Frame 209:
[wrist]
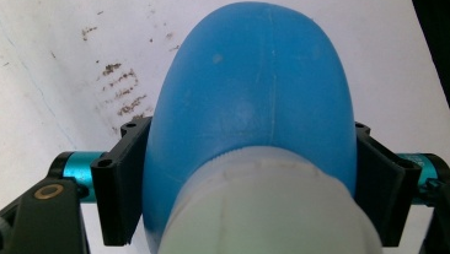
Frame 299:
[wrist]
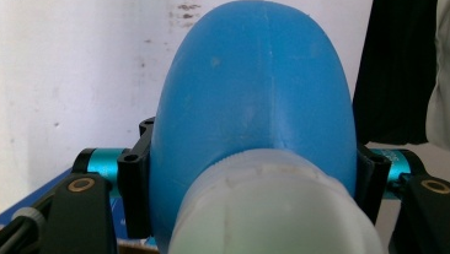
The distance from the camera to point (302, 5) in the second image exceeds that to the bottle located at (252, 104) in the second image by 264 mm.
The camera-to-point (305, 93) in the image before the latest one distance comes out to 83 mm.
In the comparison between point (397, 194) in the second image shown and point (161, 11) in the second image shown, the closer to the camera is point (397, 194) in the second image shown.
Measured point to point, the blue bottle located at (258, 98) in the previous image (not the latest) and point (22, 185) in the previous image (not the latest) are 246 mm apart.
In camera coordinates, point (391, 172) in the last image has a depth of 98 mm.
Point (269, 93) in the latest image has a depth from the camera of 86 mm.
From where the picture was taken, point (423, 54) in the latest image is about 473 mm away.
